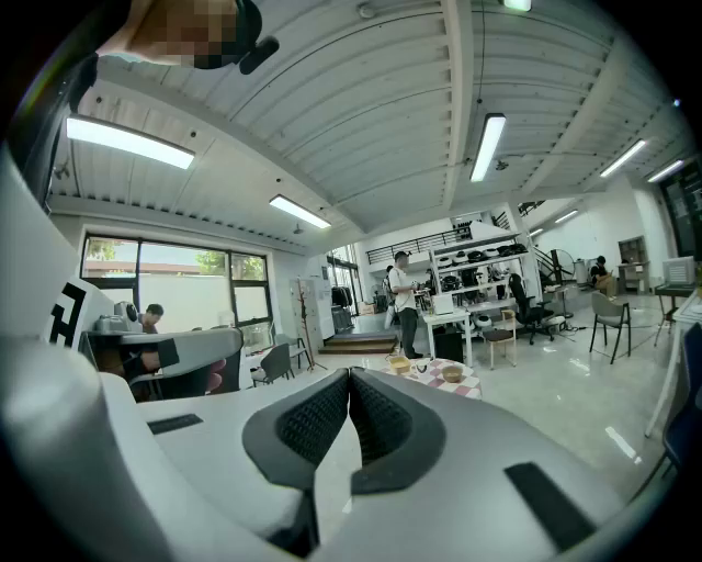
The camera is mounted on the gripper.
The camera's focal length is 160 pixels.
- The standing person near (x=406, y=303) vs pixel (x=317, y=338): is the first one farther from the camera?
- no
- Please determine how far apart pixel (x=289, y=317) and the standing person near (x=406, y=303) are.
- The distance is about 2.45 metres.
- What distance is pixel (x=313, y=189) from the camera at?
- 2.00 metres.
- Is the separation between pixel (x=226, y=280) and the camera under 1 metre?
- no
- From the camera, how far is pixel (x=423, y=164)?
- 1.95 metres from the camera.
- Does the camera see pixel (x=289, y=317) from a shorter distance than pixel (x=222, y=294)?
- no
